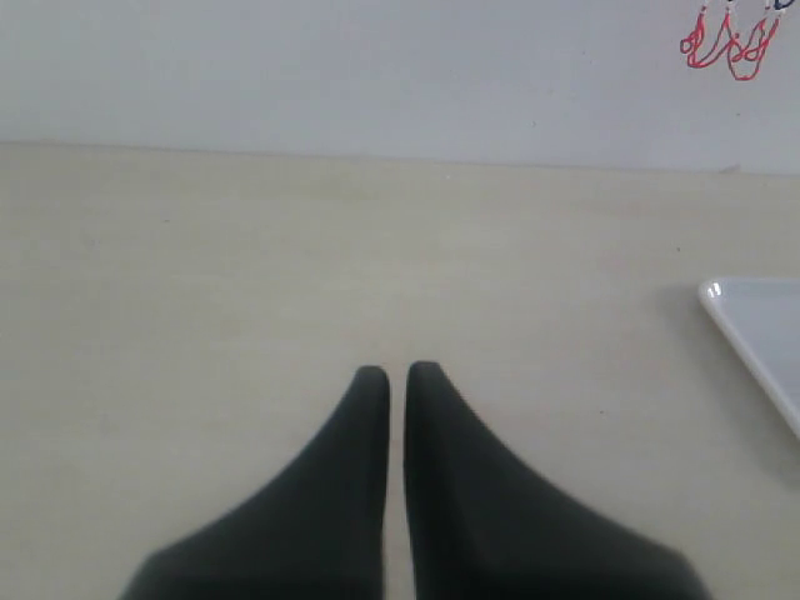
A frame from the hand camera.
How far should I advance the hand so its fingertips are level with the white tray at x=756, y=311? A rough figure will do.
Close to 320 mm.
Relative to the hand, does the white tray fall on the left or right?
Right, no doubt.
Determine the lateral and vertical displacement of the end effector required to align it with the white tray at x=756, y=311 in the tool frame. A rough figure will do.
Move the gripper 264 mm right and 117 mm down.
